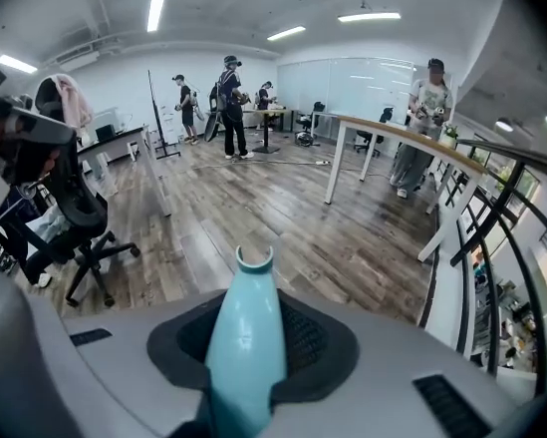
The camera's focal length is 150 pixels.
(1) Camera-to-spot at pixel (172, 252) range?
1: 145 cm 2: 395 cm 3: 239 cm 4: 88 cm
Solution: 4: 88 cm
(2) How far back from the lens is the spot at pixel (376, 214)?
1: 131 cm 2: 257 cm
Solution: 1: 131 cm
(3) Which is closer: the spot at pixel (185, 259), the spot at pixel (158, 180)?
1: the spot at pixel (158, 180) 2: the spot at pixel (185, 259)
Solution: 2: the spot at pixel (185, 259)
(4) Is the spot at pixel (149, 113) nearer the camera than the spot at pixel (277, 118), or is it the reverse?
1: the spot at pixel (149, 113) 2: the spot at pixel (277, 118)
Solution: 1: the spot at pixel (149, 113)
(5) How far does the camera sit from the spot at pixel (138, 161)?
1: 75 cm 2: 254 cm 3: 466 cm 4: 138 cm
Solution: 2: 254 cm
